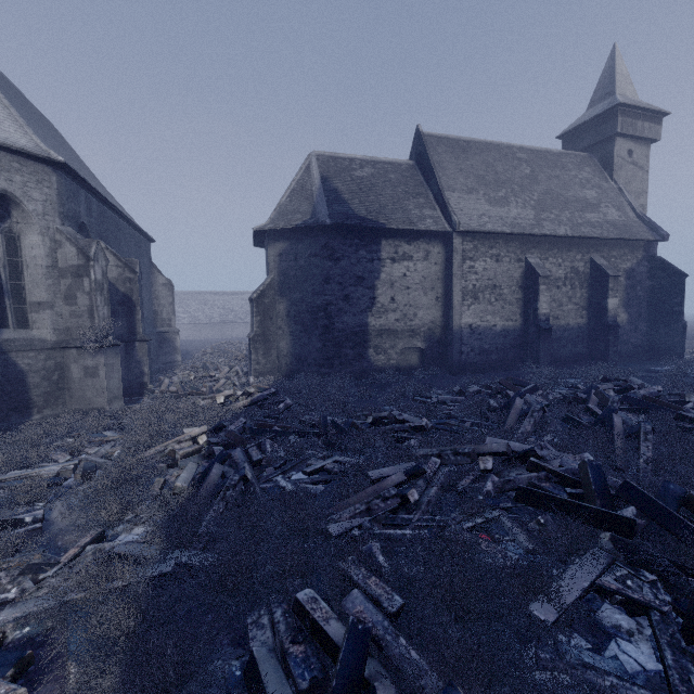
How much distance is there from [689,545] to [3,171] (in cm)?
1523

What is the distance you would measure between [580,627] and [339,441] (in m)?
4.81

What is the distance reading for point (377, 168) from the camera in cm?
1867

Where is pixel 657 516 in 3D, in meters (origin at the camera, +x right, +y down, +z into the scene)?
(3.68, 2.01, 4.11)

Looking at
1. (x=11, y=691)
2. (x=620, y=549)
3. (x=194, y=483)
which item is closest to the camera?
(x=11, y=691)

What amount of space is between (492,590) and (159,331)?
68.1ft

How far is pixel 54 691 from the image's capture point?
280 cm

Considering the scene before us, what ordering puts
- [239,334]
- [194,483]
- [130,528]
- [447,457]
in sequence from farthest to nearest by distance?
[239,334], [447,457], [194,483], [130,528]

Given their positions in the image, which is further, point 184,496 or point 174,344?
point 174,344

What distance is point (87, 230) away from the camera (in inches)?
475

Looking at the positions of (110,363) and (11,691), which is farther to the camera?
(110,363)

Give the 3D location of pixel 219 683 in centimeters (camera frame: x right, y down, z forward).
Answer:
(-102, 270, 279)

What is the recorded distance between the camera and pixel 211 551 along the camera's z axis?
3850 mm

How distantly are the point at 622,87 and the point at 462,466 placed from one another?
95.6 ft

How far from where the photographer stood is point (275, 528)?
430 centimetres

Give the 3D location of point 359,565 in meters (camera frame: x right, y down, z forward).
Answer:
(0.13, 2.22, 3.52)

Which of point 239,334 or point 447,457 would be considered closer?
point 447,457

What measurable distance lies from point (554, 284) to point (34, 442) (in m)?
21.5

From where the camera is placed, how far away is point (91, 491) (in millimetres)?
5836

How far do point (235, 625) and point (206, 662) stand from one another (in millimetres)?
330

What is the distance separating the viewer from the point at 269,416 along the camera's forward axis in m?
9.98

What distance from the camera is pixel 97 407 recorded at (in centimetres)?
1033

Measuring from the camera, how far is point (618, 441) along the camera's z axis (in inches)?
267
